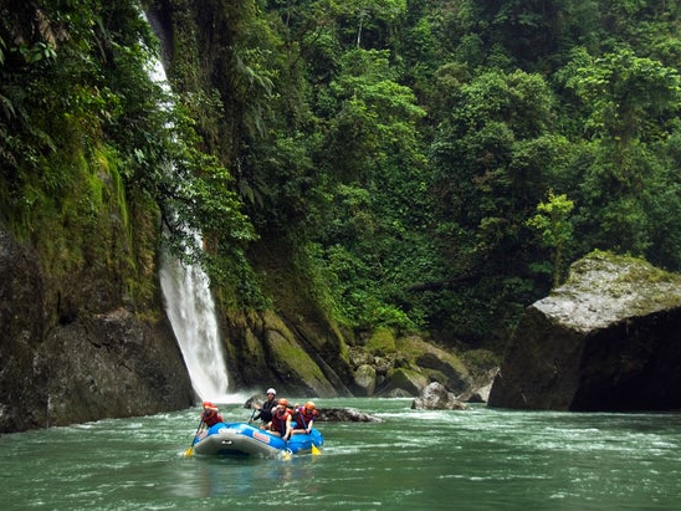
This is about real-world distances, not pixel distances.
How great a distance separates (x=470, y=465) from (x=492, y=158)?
27662 millimetres

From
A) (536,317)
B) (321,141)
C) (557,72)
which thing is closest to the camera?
(536,317)

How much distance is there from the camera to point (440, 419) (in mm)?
18898

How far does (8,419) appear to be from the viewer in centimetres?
1310

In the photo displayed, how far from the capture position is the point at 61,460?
10900 mm

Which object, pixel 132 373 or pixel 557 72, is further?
pixel 557 72

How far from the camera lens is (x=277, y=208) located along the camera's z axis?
2968 centimetres

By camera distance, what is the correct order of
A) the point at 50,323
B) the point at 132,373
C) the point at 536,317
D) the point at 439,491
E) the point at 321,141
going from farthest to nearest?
the point at 321,141 > the point at 536,317 > the point at 132,373 > the point at 50,323 > the point at 439,491

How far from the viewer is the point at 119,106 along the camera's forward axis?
53.6 ft

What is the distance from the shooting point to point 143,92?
1891 centimetres

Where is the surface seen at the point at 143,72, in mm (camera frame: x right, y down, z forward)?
(-4250, -3943, 18816)

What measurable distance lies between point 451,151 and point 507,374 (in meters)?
18.4

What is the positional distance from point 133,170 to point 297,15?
27184 millimetres

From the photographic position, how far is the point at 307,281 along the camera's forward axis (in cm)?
3028

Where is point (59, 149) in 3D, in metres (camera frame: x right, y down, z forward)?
(-4.89, -1.84, 15.17)

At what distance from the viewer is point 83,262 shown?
16384 millimetres

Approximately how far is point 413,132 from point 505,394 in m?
22.8

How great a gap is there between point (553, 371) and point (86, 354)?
36.4 ft

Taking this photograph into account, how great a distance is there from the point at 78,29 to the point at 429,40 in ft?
126

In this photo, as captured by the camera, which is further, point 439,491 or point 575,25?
point 575,25

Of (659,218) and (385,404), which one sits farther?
(659,218)

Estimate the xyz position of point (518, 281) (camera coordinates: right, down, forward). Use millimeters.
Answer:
(7622, 1115, 37071)

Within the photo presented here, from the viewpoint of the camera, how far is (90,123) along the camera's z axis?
1693cm
